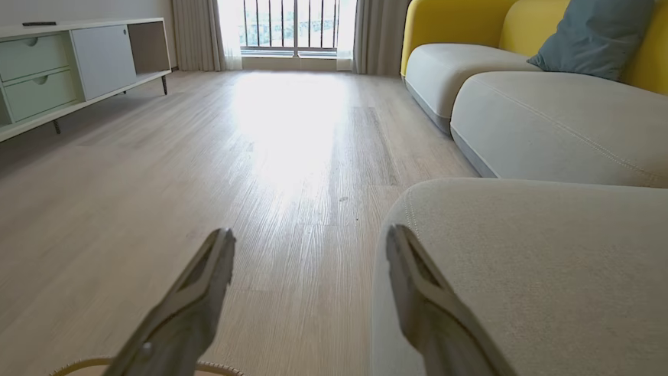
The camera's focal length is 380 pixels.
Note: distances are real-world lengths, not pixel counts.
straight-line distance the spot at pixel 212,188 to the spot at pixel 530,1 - 202.4 cm
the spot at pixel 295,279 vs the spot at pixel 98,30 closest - the spot at pixel 295,279
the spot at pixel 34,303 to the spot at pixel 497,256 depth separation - 38.7 cm
